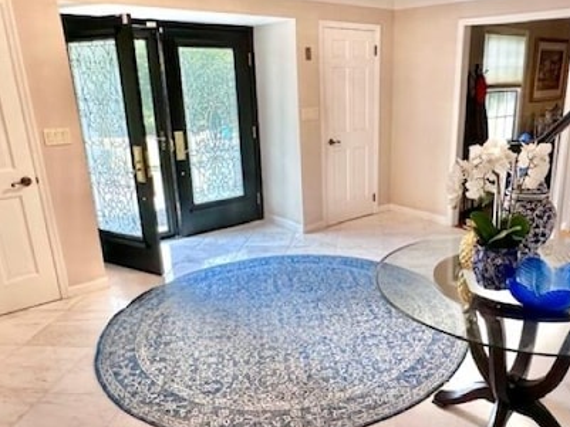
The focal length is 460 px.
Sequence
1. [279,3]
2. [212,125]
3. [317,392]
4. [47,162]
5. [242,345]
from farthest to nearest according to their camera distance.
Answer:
1. [212,125]
2. [279,3]
3. [47,162]
4. [242,345]
5. [317,392]

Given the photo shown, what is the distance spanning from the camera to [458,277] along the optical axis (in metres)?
2.02

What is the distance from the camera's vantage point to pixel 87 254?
11.9ft

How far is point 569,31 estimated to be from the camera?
5.37 meters

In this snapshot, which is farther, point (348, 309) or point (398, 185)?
point (398, 185)

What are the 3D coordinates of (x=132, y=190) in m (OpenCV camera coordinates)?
(-1.18, -0.18, 3.84)

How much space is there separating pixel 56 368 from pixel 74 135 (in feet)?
5.10

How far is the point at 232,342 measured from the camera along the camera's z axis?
280 centimetres

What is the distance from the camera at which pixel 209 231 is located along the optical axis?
4.94 meters

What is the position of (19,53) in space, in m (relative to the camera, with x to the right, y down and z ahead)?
(-1.61, -0.98, 3.09)

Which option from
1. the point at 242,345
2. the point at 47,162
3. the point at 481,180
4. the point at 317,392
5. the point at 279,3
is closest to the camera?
the point at 481,180

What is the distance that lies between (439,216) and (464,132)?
0.91m

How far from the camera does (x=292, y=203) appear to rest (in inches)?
189

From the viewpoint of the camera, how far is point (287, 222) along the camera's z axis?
4914mm

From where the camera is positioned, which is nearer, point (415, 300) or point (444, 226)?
point (415, 300)

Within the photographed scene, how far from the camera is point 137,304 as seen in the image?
11.2ft

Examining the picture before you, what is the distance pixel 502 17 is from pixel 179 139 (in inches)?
123

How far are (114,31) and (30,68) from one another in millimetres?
657

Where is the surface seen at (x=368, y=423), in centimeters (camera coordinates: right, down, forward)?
(39, 96, 206)

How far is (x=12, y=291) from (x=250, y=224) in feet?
7.65

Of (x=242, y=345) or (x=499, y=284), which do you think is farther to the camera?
(x=242, y=345)

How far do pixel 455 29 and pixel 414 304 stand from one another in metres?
3.36

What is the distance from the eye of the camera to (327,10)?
4.33m
